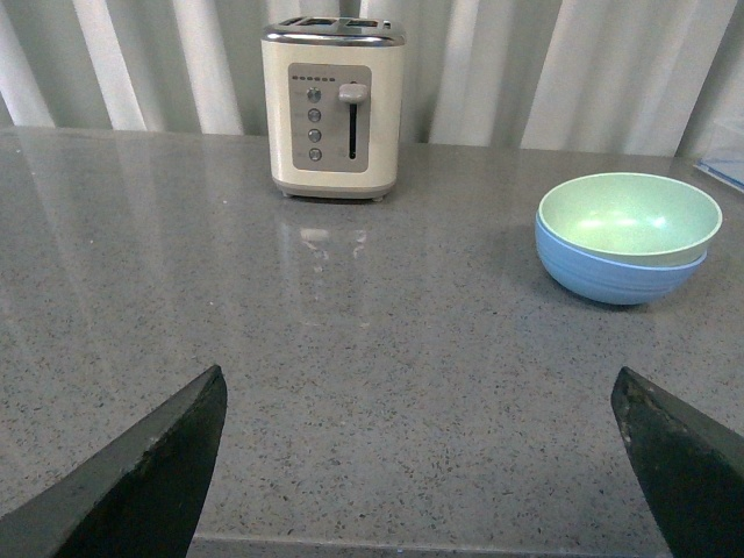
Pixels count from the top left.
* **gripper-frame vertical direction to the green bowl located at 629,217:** Down
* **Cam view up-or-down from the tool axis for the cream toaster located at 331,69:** Up
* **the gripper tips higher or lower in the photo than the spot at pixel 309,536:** Higher
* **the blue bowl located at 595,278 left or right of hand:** Right
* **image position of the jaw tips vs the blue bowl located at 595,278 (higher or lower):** Lower
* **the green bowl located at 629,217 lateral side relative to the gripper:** Right
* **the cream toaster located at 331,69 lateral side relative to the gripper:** Left
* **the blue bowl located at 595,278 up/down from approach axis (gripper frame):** 10 cm down
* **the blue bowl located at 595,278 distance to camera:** 35 cm
